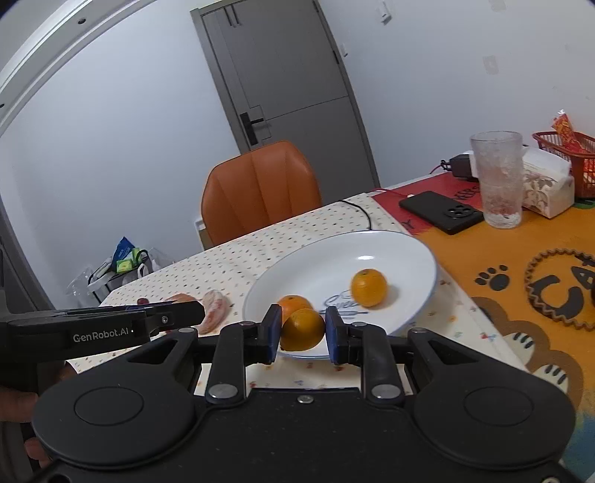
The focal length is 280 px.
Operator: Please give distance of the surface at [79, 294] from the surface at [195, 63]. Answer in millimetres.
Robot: Around 2234mm
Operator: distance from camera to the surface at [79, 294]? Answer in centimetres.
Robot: Around 192.3cm
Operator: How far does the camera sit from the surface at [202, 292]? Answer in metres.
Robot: Around 0.448m
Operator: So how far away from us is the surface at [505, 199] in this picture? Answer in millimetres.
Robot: Around 294mm
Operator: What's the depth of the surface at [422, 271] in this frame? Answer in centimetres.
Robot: Around 26.0cm
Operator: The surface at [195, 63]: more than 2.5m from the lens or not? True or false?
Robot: False
